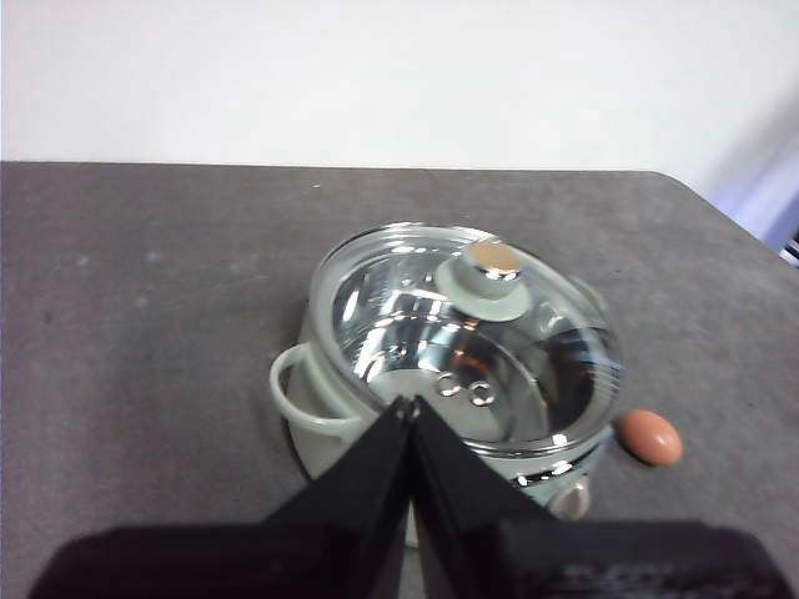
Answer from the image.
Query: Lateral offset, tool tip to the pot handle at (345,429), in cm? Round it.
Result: left 4
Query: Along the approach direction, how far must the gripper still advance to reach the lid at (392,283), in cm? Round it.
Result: 35
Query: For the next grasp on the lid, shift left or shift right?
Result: left
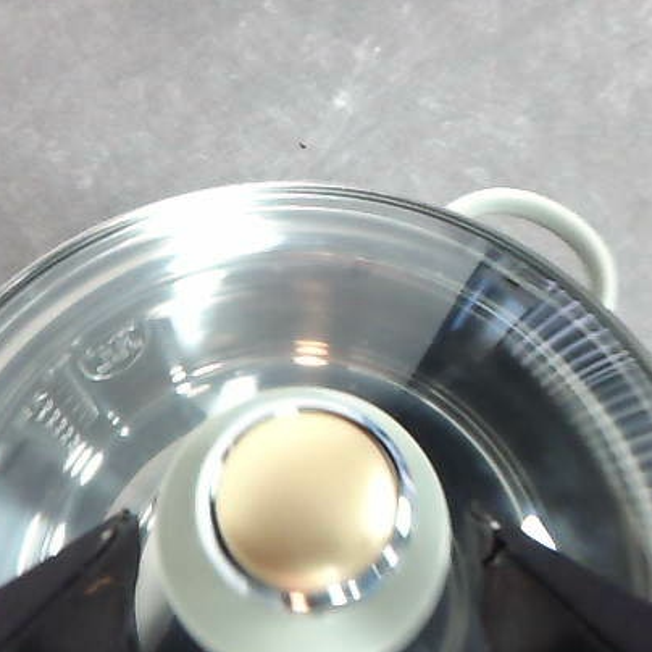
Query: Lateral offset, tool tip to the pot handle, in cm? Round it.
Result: right 7
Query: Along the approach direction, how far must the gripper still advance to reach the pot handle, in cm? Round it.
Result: 16
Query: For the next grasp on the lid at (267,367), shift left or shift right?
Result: left
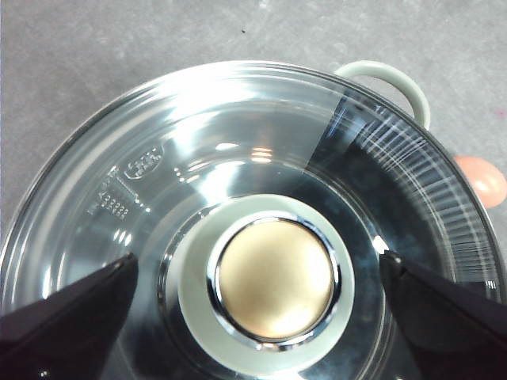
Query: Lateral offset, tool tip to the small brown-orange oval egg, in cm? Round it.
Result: right 20
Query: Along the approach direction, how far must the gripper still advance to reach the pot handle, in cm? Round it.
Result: 13
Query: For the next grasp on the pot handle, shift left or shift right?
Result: right
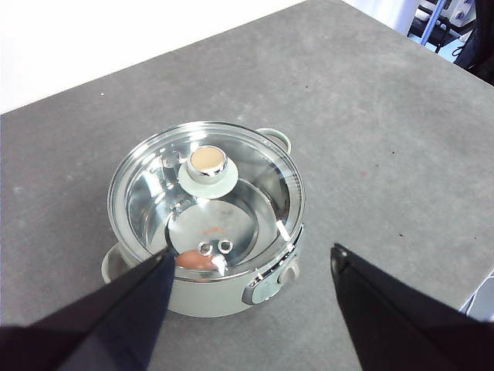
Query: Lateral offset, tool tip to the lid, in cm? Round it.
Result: left 5
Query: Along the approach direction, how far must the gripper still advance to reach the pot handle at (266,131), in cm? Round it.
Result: 41
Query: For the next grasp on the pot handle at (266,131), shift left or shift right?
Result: right
